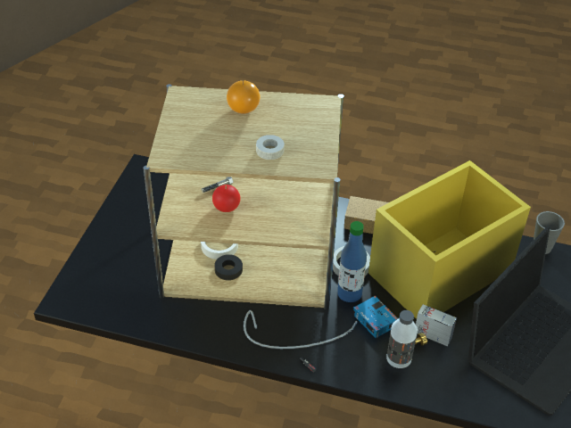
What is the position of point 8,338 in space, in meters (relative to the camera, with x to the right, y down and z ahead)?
(-0.904, 0.406, 2.897)

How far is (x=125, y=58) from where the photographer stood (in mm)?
4031

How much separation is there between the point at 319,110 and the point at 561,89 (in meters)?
2.27

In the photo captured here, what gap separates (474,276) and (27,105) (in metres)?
2.35

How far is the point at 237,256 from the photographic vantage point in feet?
7.27

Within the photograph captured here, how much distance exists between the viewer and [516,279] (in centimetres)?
200.8

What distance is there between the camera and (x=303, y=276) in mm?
2172

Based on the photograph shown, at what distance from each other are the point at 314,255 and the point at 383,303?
217mm

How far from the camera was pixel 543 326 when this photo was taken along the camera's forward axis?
2075 millimetres

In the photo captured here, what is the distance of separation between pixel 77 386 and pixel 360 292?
43.64 inches

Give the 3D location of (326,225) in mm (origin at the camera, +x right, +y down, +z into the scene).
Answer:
(92, 25, 2017)

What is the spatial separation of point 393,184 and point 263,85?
815mm

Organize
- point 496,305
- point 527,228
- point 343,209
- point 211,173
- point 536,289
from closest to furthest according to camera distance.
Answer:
point 211,173 → point 496,305 → point 536,289 → point 343,209 → point 527,228

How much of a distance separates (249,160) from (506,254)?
69.9 centimetres

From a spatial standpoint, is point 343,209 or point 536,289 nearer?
point 536,289

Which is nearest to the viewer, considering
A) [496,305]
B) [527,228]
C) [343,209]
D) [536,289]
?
[496,305]

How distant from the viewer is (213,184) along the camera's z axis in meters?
2.09

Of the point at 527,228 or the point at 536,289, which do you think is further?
the point at 527,228

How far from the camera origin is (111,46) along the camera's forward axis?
409.4 centimetres

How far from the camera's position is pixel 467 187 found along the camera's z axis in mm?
2208

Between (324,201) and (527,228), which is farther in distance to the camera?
(527,228)

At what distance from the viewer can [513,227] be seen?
2.07 m

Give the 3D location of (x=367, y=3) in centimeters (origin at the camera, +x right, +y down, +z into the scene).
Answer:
(40.5, -104.7, 440.8)
